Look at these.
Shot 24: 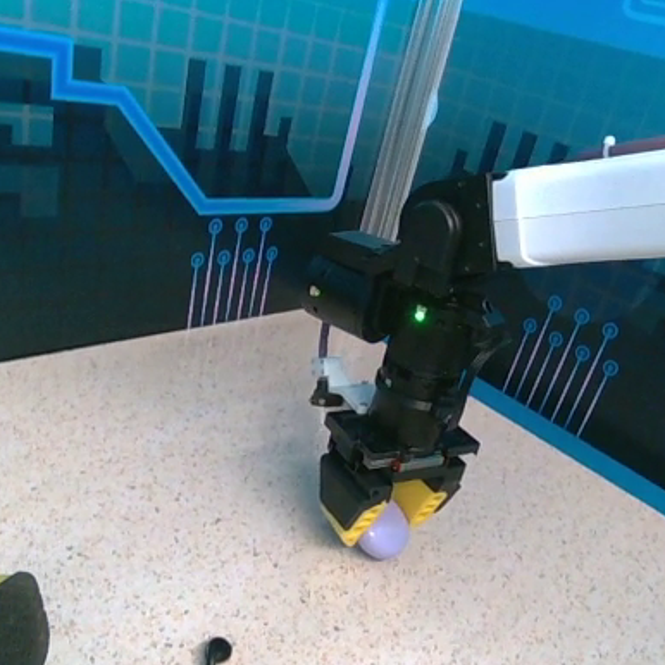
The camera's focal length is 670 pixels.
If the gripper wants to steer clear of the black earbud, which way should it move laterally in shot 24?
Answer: right
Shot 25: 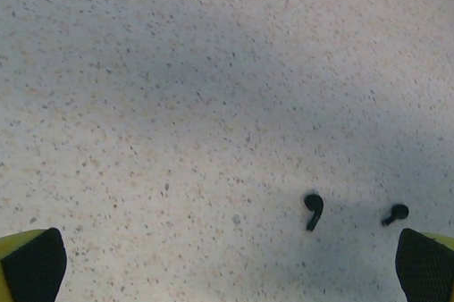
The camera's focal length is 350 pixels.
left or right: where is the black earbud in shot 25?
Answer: right
